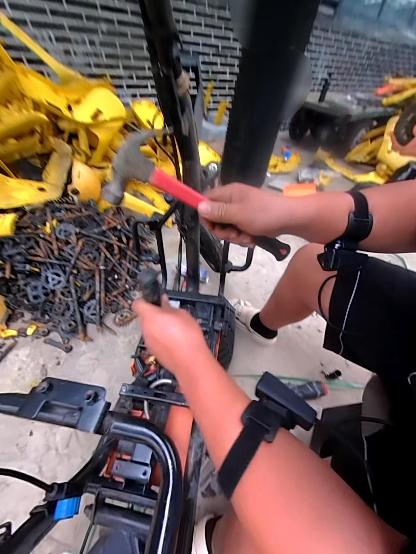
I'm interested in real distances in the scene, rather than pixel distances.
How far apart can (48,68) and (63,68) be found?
24.3 centimetres

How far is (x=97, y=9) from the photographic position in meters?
1.65

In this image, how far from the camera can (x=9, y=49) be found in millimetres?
1674

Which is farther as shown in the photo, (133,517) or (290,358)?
(290,358)

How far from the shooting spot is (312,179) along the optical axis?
246.5 centimetres

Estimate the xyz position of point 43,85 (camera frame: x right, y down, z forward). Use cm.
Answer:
(-115.4, -134.4, 154.6)

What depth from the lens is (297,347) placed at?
934mm

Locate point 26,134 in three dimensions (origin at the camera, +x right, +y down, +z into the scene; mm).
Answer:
(-1085, -855, 1319)

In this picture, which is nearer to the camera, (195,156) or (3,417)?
(195,156)

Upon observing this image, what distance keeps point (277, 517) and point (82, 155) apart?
2220 mm

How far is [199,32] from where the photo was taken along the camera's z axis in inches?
10.86

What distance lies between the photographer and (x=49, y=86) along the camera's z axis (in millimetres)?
1605

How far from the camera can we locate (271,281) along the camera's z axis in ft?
3.82

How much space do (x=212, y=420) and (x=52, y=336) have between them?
2.984 feet

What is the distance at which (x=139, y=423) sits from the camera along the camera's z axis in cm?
19.1

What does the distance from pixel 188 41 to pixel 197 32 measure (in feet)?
0.07

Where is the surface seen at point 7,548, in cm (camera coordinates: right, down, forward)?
(-24.1, 32.9, 26.6)

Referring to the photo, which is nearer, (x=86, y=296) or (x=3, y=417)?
(x=3, y=417)

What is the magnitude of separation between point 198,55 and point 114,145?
1.87 meters

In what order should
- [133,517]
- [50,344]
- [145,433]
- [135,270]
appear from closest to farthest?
[145,433] → [133,517] → [50,344] → [135,270]

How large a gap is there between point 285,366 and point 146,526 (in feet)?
2.12

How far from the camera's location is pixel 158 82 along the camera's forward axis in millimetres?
298

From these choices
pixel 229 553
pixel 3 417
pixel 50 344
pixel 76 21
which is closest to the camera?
pixel 229 553
